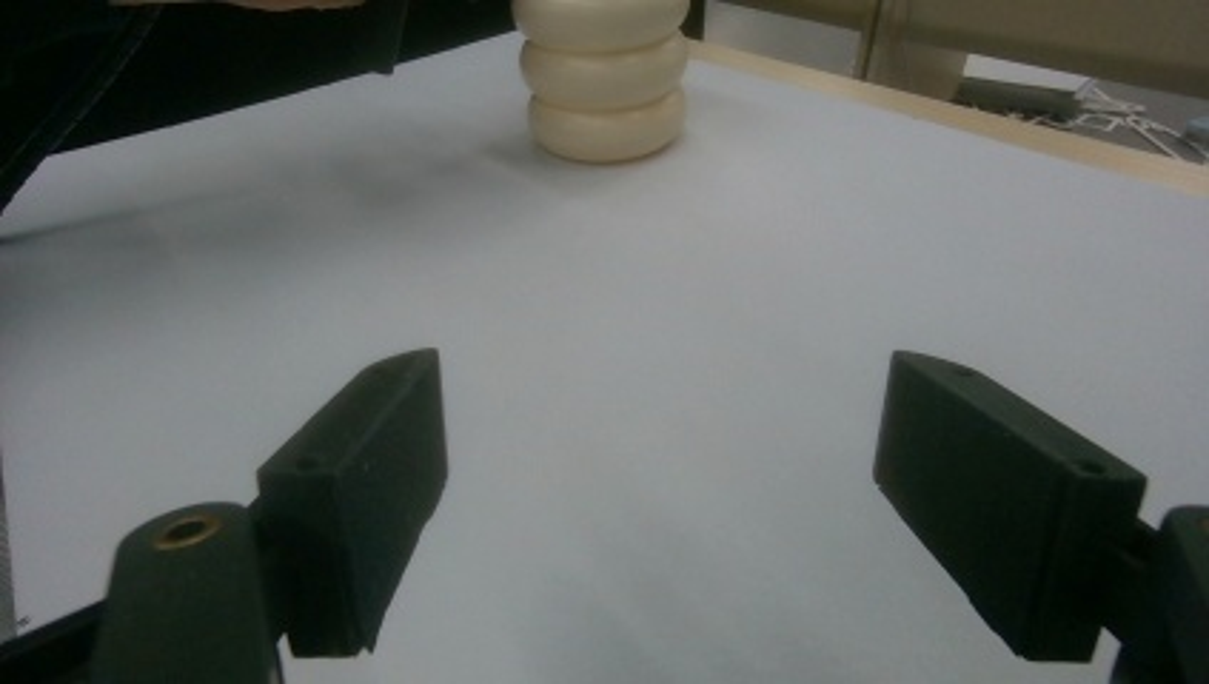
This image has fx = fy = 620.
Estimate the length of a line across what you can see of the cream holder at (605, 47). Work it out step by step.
Actual size ≈ 9.3 cm
Opposite edges: (526, 81), (680, 81)
Apparent size = 680 - 526 = 154 px
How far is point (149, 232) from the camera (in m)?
0.353
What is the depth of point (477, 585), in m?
0.184
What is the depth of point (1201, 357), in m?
0.232
